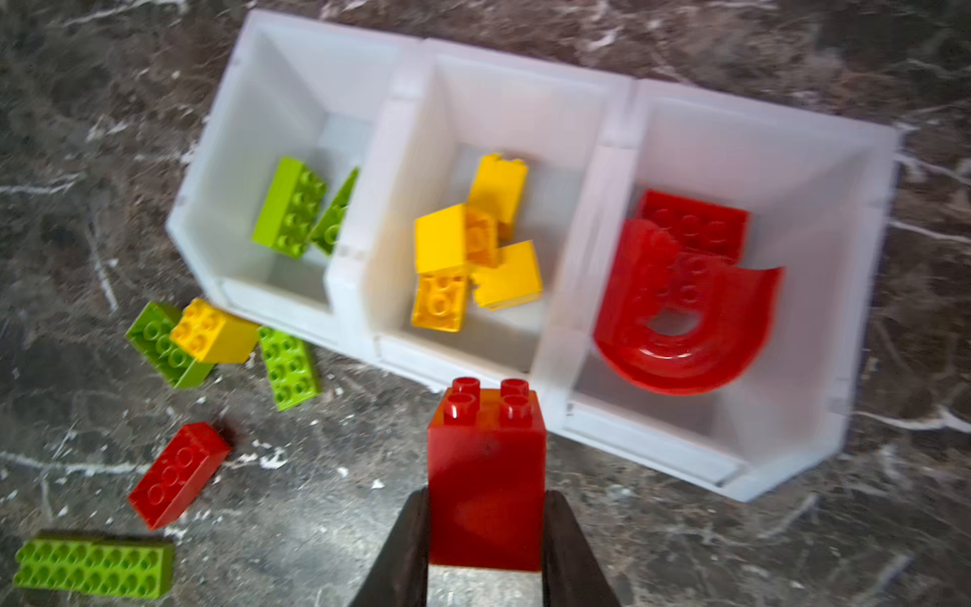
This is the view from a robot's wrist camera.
Q: Scanning the image from left to right, is the taller red block at (x=487, y=431) passed before the studs-up green brick at (x=183, y=372)?
A: no
Q: Sweeping your gaze from the left side of the picture, which of the yellow brick at (x=217, y=338) or the taller red block at (x=487, y=431) would you notice later?
A: the taller red block
Q: Which half of the photo, left or right, would you crop off to keep the studs-up green brick at (x=183, y=372)?
A: right
